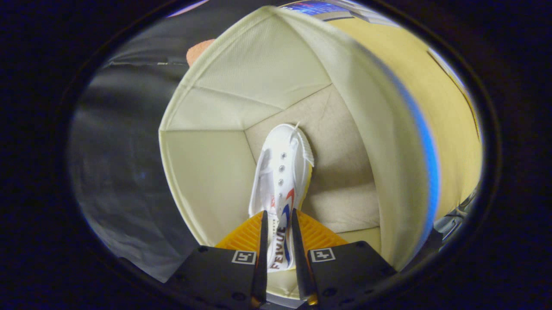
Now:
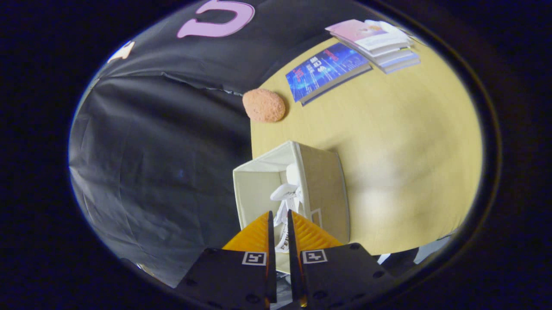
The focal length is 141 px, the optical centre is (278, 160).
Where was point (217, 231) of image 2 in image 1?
[185, 238]
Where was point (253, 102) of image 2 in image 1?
[198, 52]
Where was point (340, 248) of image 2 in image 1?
on the gripper
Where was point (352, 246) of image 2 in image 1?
on the gripper
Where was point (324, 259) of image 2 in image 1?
on the gripper
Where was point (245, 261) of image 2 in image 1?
on the gripper
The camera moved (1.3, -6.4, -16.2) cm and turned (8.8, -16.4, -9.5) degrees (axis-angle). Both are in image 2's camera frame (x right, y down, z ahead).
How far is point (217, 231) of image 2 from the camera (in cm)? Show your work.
In image 1: (185, 238)
Lens distortion: too large to triangulate
Depth ≈ 56.2 cm
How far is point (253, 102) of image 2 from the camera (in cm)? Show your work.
In image 1: (198, 52)
Lens distortion: too large to triangulate
Depth ≈ 45.6 cm
